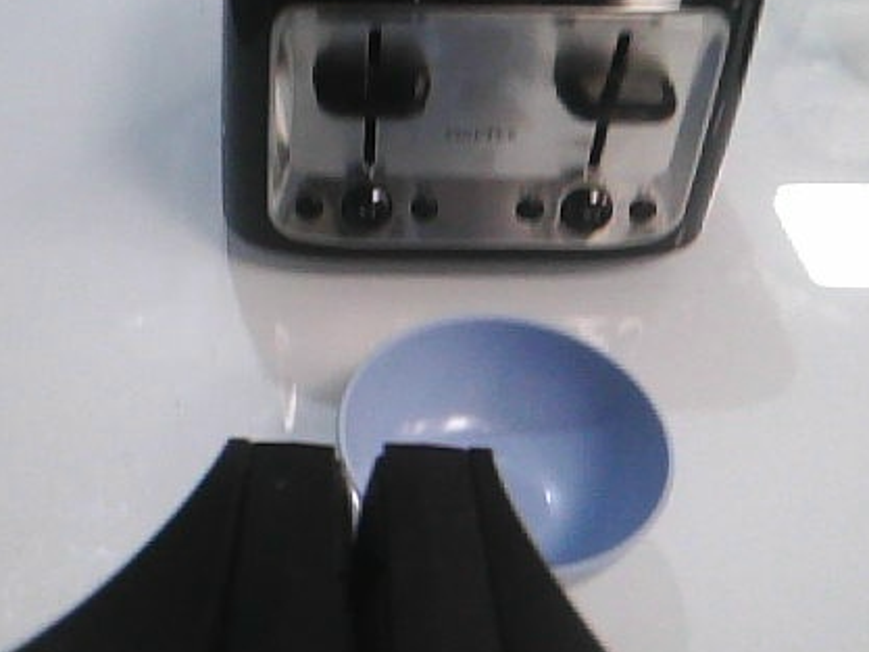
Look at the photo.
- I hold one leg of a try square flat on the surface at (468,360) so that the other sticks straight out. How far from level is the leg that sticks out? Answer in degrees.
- 25 degrees
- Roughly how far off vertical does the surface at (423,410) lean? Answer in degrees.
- 32 degrees
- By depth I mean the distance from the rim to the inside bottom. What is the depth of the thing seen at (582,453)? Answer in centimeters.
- 4.6 centimeters
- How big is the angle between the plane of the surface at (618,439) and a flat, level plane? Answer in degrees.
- 62 degrees
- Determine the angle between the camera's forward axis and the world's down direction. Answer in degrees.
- 44 degrees
